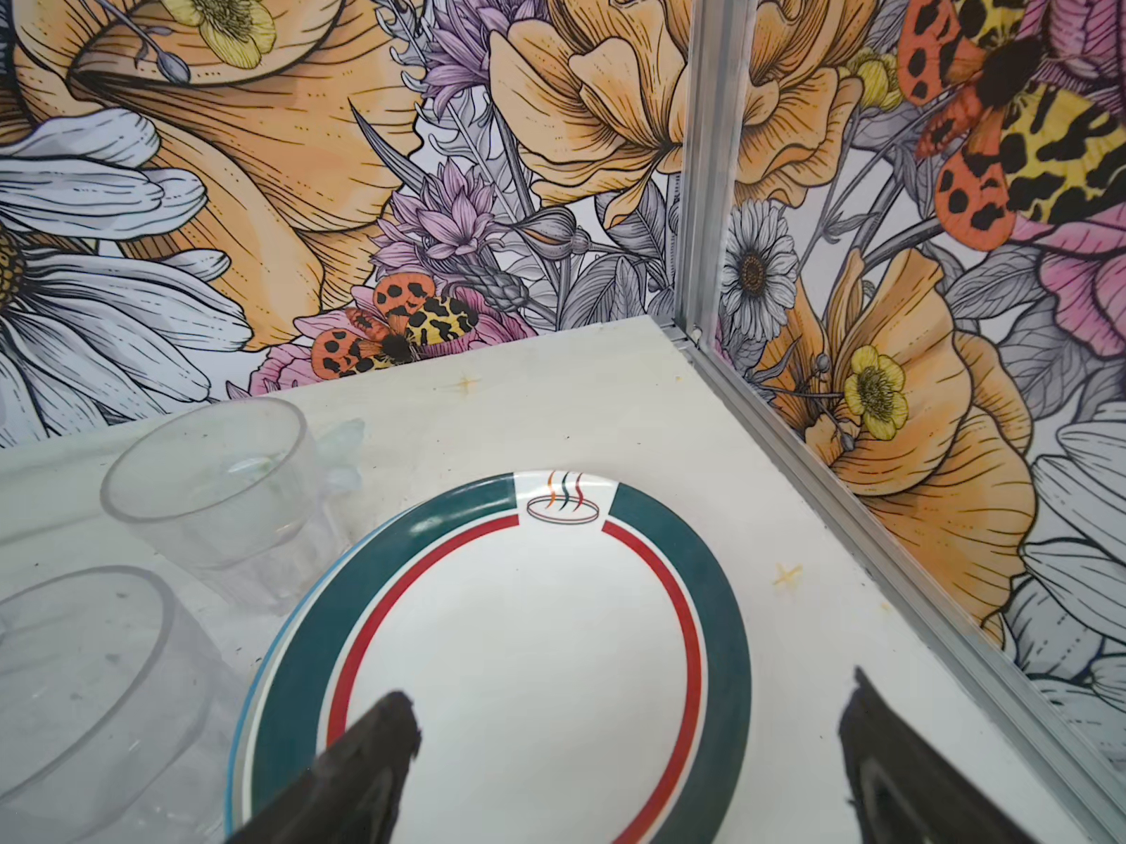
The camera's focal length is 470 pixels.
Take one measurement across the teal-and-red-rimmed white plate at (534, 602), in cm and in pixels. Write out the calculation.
Physical size ≈ 20.3 cm
Edge pixels: (266, 657), (749, 657)
Apparent size = 749 - 266 = 483 px
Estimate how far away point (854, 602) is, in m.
0.269
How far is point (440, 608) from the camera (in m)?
0.236
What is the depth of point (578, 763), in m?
0.189
